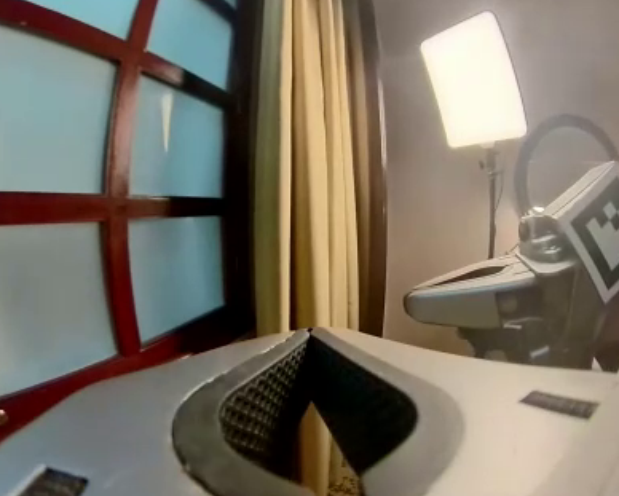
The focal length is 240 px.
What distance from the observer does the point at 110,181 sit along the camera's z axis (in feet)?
0.95

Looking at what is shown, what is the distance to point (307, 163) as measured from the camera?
1.573 ft

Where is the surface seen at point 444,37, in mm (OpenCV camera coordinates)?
(465, -694, 555)

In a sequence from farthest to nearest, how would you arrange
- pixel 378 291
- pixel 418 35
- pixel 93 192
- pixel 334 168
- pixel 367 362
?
pixel 418 35
pixel 378 291
pixel 334 168
pixel 93 192
pixel 367 362

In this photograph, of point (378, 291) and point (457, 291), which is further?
point (378, 291)

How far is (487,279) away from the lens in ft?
0.47

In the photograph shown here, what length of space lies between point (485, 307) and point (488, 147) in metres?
0.83

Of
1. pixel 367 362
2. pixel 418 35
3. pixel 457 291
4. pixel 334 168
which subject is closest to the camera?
pixel 367 362

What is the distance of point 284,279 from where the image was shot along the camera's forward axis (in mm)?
458

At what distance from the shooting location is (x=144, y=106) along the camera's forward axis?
313mm

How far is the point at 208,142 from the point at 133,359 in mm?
434

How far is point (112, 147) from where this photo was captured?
28.1 centimetres

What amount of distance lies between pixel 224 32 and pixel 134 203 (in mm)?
479

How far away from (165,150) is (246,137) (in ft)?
0.72

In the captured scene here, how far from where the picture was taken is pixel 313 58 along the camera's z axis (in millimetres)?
475

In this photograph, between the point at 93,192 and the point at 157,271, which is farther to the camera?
the point at 157,271

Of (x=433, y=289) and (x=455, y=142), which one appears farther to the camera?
(x=455, y=142)

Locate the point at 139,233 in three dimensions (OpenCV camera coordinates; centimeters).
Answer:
(-27.4, -1.5, 34.4)

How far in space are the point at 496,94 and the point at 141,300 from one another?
1.03m

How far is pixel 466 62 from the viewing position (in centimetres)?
54.5

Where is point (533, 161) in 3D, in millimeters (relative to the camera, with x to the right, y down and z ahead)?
(1290, -440, 1012)

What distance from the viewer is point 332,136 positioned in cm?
58.9
